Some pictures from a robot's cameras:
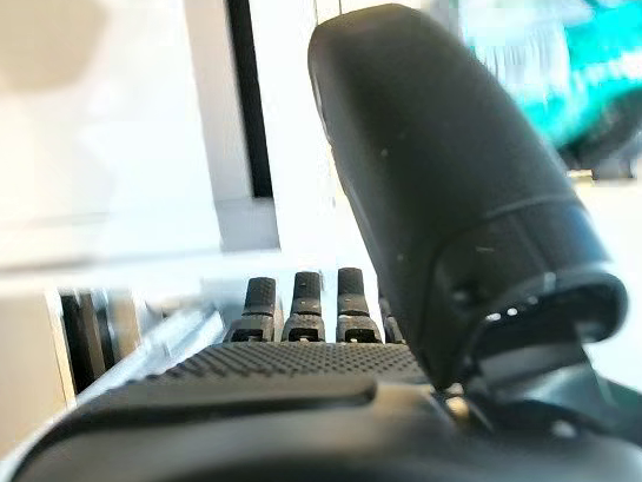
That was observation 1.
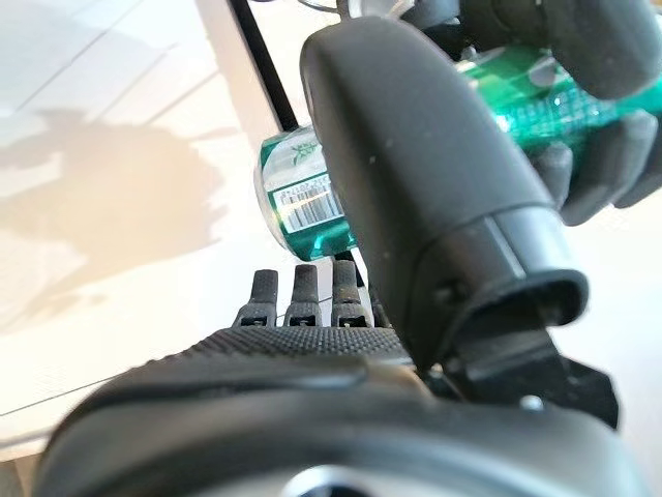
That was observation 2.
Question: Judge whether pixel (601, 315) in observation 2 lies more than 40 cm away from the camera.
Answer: no

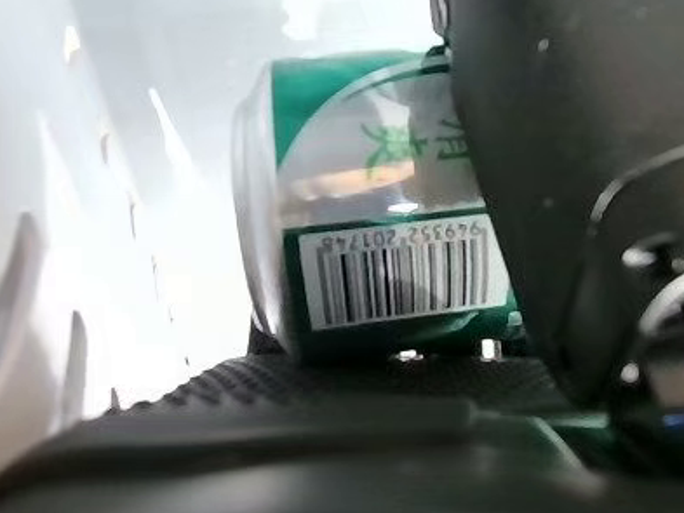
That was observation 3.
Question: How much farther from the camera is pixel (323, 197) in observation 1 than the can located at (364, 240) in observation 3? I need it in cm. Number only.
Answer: 27.2

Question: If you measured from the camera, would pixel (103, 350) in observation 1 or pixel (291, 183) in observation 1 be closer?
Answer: pixel (291, 183) in observation 1

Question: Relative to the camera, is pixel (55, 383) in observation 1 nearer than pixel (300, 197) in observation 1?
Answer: no

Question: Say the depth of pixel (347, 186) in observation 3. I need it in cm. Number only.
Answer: 7.3

